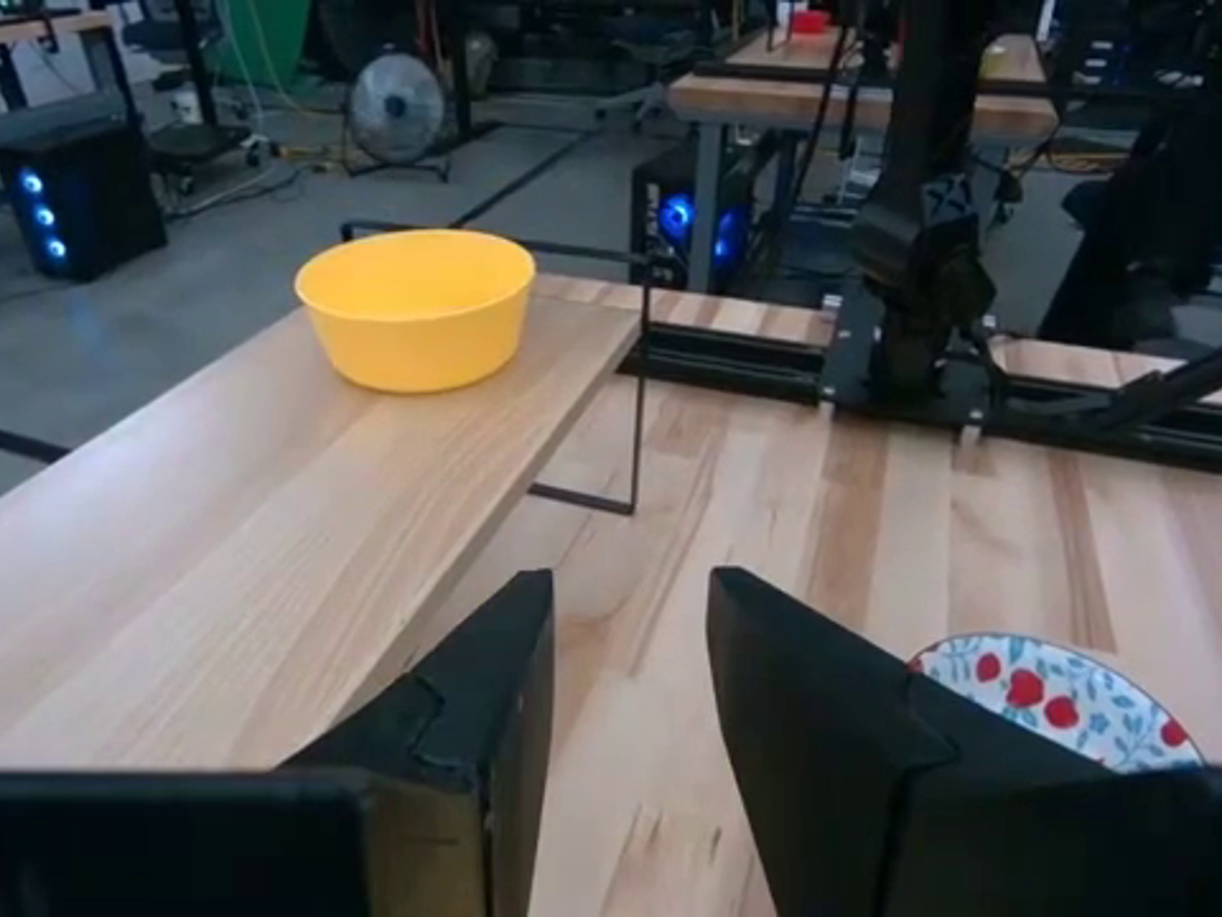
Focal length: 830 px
**Question:** Determine whether the patterned bowl at (1024, 676) must move left or right to become horizontally centred in the image.
**Answer:** left

**Question:** Is the plain yellow bowl at (431, 278) too wide to grasp if the fingers open to 1.8 inches? True or false?
**Answer:** true

**Question:** Which way along the image's horizontal axis does the plain yellow bowl at (431, 278) need to go to meet the patterned bowl at (1024, 676)? Reply with left or right.
**Answer:** right

**Question:** in the photo, does the plain yellow bowl at (431, 278) have to go down or up to get to the patterned bowl at (1024, 676)?
**Answer:** down

